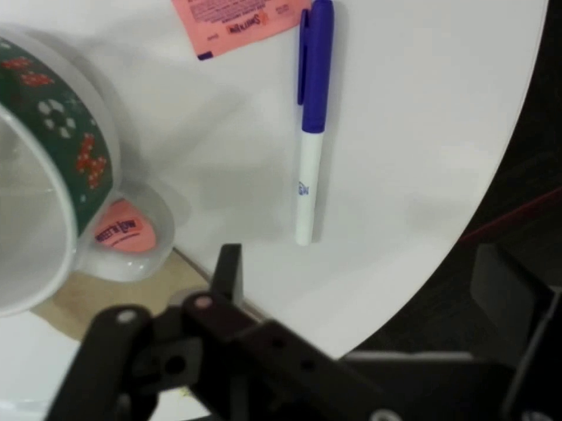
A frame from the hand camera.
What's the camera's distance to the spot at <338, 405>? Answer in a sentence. The z-distance from the camera to the spot at <338, 405> is 2.8 inches.
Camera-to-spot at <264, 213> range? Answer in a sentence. From where the picture was taken, the spot at <264, 213> is about 10.4 inches away.
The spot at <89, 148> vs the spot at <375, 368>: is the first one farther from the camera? yes
